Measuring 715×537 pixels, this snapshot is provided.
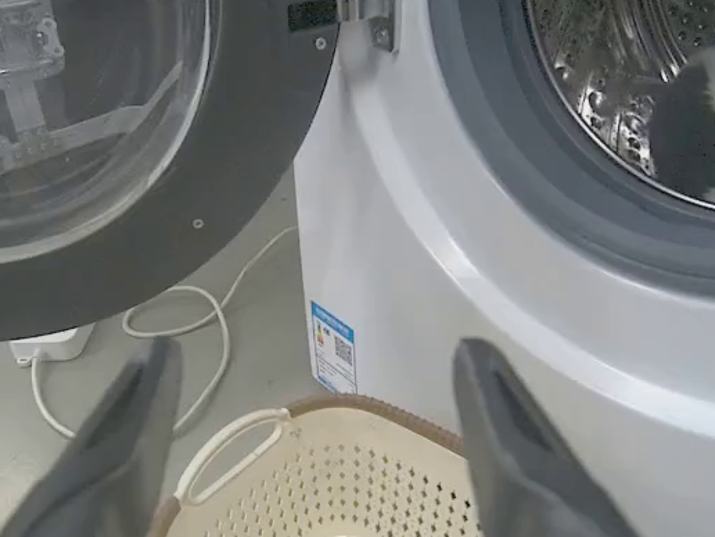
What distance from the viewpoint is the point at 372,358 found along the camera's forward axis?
25.12 inches

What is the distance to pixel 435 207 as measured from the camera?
1.715 feet

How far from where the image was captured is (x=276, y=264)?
1.020 meters

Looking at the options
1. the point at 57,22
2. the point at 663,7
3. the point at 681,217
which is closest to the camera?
the point at 57,22

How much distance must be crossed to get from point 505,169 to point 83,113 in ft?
0.875

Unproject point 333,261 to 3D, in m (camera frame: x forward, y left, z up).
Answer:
(0.630, 0.023, 0.006)

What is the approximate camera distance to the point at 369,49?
51.0 cm

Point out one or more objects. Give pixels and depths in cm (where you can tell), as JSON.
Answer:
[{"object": "door", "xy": [248, 101], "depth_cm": 45.5}, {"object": "white cable", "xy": [190, 318]}]

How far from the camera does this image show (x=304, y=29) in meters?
0.456

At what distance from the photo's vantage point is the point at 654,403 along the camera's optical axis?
1.377 feet

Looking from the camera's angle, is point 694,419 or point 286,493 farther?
point 286,493

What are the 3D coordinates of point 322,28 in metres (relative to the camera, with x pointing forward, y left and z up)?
(0.464, 0.025, 0.159)

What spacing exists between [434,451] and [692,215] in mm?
247

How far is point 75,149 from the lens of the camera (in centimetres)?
38.6

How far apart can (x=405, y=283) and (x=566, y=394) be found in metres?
0.156

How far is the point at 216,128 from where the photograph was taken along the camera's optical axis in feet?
1.484

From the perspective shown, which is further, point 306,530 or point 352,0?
point 306,530

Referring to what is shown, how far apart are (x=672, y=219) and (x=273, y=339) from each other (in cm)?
54.5
